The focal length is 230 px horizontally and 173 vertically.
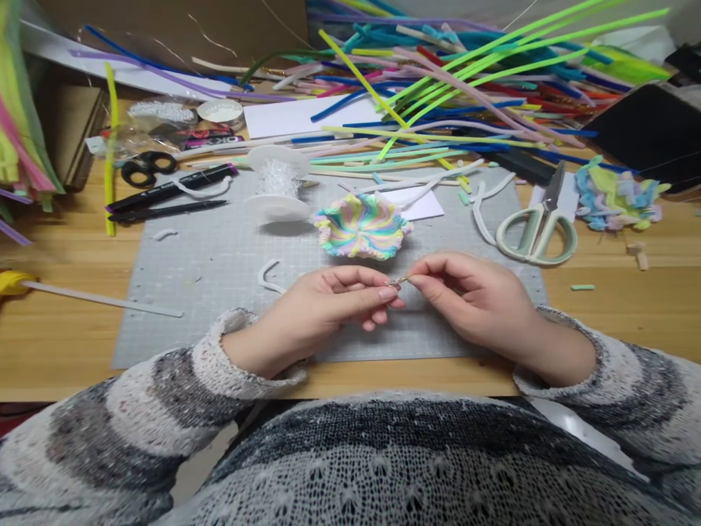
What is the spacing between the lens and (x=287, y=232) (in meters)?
0.27

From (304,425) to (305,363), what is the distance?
68mm

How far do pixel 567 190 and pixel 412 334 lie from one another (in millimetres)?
308

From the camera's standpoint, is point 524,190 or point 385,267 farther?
point 524,190

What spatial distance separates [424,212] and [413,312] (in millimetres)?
154

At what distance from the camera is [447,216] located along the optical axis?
0.907ft

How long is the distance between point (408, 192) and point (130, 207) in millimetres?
323

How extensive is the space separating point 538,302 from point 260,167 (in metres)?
0.35

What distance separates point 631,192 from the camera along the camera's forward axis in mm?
257

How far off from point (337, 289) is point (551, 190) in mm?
290

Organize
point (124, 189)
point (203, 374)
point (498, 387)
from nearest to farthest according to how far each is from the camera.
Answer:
point (203, 374) < point (498, 387) < point (124, 189)

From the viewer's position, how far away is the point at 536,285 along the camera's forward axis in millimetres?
251

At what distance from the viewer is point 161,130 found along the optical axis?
301 millimetres

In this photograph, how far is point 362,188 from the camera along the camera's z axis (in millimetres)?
286

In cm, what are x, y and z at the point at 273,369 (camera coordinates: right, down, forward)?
(-5.9, 10.9, 18.0)

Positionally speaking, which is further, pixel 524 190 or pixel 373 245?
pixel 524 190

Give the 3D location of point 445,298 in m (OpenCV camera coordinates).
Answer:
(0.070, 0.034, 0.168)

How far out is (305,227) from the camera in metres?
0.27

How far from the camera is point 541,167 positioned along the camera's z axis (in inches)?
11.00

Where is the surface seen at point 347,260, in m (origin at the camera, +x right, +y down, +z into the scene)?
(-0.004, -0.003, 0.262)

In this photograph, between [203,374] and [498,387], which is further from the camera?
[498,387]

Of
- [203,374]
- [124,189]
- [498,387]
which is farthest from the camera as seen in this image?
[124,189]

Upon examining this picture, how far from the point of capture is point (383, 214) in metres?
0.26
